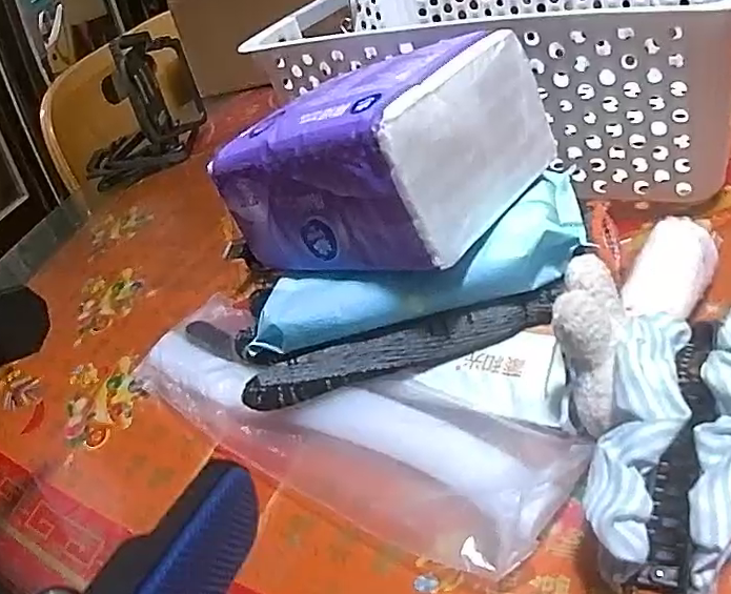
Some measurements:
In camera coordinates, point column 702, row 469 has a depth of 0.165 meters.
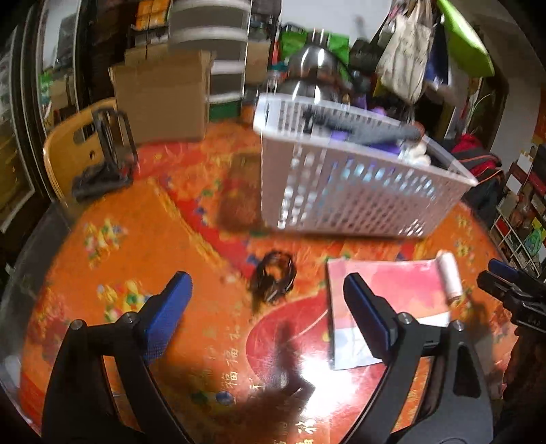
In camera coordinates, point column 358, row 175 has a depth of 0.174 meters.
